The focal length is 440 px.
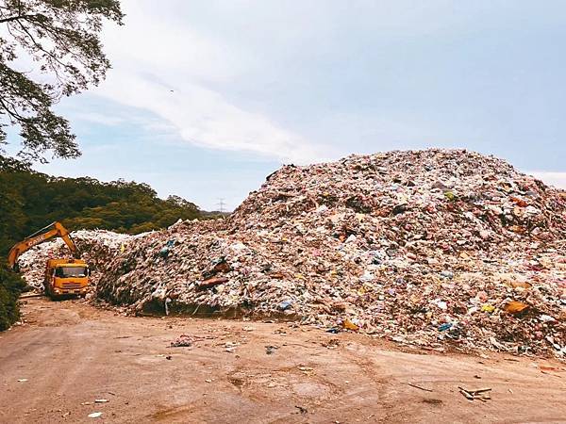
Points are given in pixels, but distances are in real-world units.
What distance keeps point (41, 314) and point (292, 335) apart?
8.14m

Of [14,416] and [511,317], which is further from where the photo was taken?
[511,317]

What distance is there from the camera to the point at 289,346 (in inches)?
250

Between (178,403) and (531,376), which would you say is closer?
(178,403)

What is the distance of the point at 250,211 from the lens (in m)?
14.7

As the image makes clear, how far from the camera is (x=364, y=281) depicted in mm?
9031

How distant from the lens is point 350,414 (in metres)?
3.98

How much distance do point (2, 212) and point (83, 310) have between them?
3495 millimetres

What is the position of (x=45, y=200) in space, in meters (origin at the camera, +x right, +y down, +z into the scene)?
(-23.09, -1.15, 42.88)

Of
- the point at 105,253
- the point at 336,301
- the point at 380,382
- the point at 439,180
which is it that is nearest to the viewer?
the point at 380,382

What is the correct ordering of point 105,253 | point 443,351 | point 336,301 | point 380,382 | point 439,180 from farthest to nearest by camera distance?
1. point 105,253
2. point 439,180
3. point 336,301
4. point 443,351
5. point 380,382

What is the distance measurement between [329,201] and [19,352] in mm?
8855

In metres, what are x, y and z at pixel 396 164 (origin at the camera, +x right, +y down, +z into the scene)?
(4.11, -1.72, 15.92)

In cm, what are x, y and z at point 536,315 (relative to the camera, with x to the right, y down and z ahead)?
(408, 166, 709)

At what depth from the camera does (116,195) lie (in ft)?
154

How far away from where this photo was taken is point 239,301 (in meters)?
8.83

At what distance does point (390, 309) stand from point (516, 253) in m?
4.61

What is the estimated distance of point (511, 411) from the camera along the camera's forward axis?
165 inches

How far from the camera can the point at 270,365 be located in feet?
18.0

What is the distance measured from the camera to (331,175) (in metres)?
15.3

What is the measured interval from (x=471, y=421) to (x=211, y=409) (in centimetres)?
233

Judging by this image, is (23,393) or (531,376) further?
(531,376)

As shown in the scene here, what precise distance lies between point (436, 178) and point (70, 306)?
12222mm
